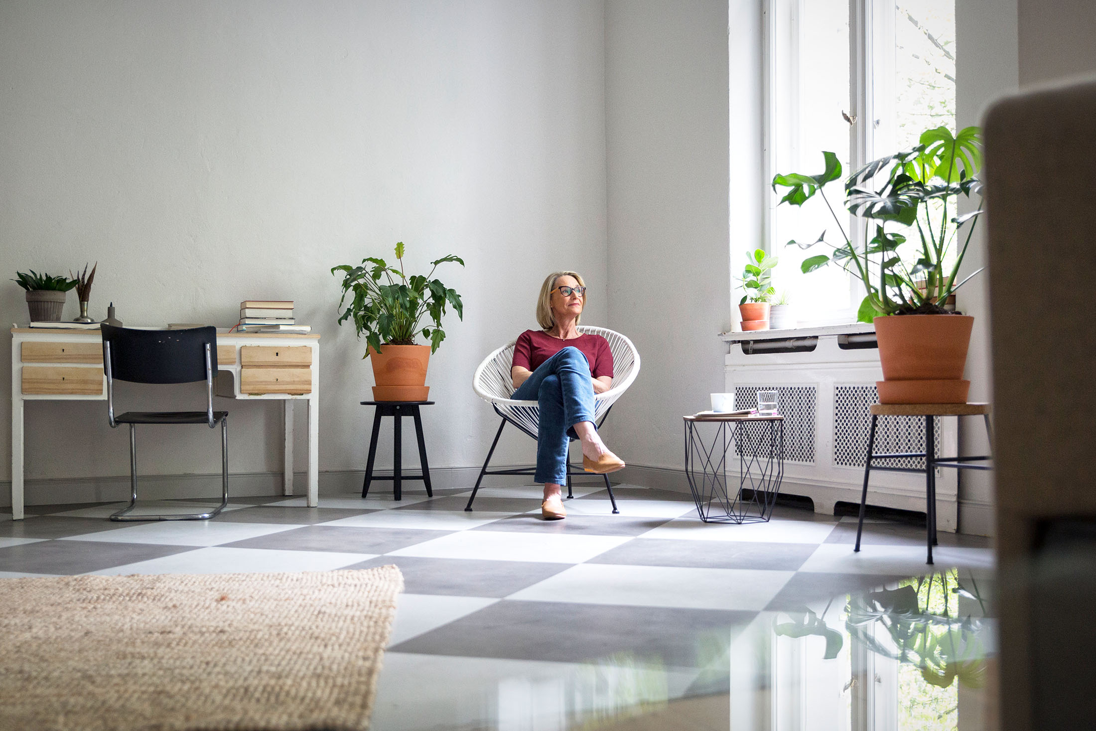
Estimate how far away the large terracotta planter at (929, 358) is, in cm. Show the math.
Edges: (873, 322), (973, 322)
Actual span ≈ 26.5 cm
Span in the image = 973 − 873 = 100 px
Focal length ≈ 810 px
Distance = focal length × actual span ÷ span in the image = 810 × 26.5 ÷ 100 = 214.7 cm
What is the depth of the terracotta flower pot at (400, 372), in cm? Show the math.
Edges: (369, 354), (430, 354)
Actual span ≈ 27.8 cm
Span in the image = 430 − 369 = 61 px
Distance = focal length × actual span ÷ span in the image = 810 × 27.8 ÷ 61 = 369.1 cm
